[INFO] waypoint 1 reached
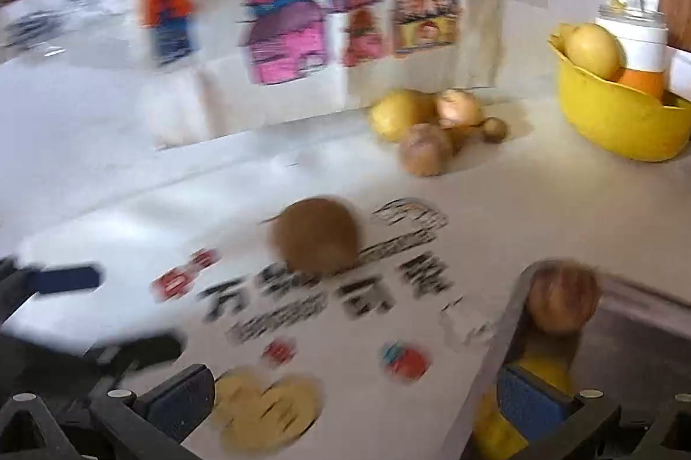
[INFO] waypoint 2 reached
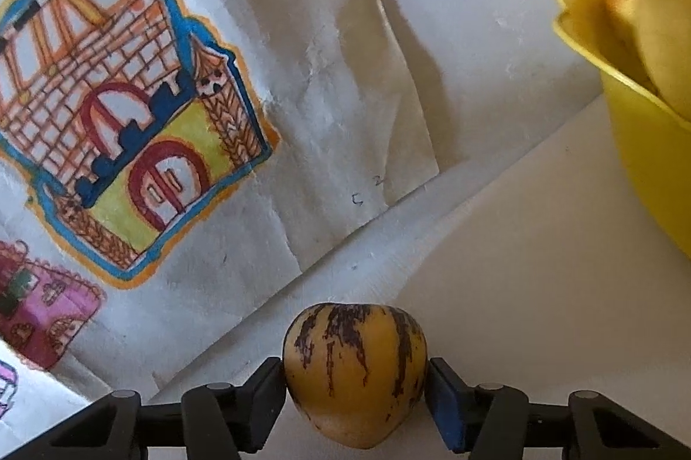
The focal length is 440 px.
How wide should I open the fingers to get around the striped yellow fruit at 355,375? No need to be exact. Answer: 42 mm
